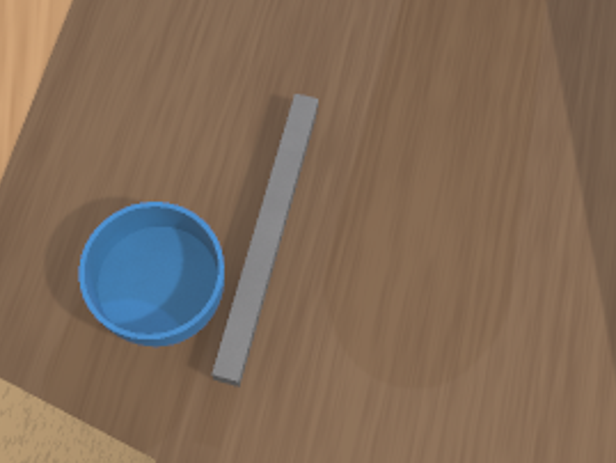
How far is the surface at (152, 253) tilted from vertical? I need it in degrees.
90

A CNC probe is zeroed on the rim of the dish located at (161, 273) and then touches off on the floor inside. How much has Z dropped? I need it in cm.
1.7

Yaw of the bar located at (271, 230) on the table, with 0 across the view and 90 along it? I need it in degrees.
76

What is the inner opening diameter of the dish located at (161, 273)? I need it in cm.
4.8

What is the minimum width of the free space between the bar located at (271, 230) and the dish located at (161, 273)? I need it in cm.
0.5

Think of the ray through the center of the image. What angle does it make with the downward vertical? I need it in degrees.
21

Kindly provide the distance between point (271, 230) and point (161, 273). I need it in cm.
4.5

